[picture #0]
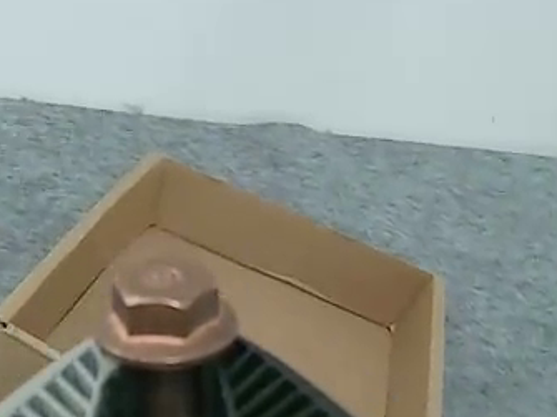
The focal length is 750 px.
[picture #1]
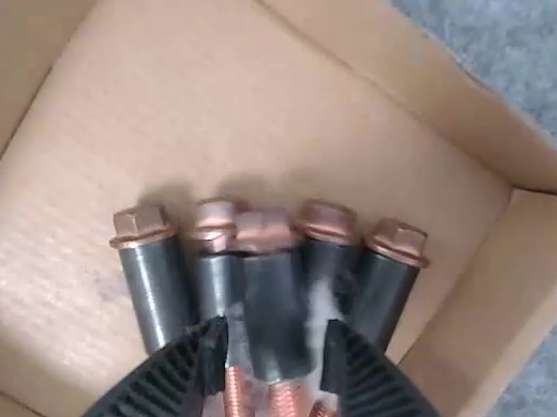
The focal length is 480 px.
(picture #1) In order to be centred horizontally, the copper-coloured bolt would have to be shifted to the left.
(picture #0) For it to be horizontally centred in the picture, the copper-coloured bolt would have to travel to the right.
